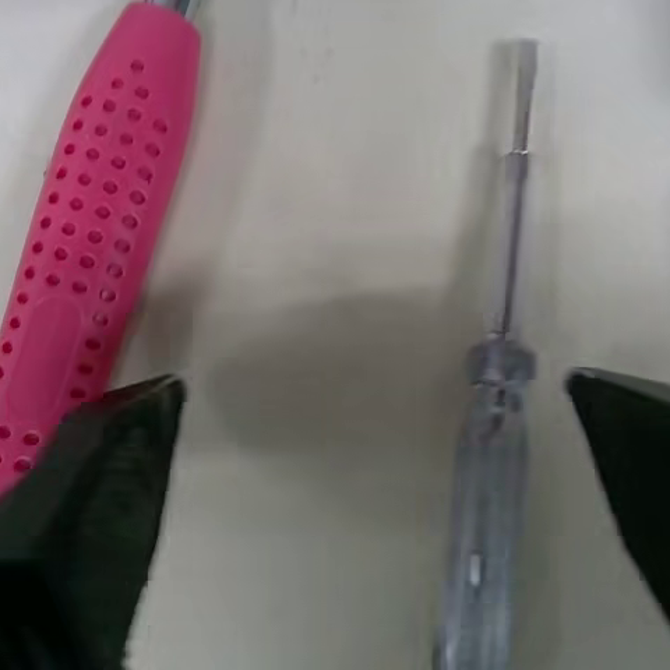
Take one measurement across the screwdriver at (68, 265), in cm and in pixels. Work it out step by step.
True size ≈ 2.3 cm
Opposite edges: (23, 249), (139, 290)
Size in pixels = sqrt((139 - 23)^2 + (290 - 249)^2) = 123 px
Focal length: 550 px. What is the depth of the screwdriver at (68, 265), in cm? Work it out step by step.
Depth = focal length * true size / size in pixels = 550 * 2.3 / 123 = 10.3 cm
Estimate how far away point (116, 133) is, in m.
0.102
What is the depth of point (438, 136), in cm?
11.0
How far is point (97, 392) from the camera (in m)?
0.104
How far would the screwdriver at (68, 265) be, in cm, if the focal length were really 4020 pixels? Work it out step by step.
Depth = focal length * true size / size in pixels = 4020 * 2.3 / 123 = 75.2 cm
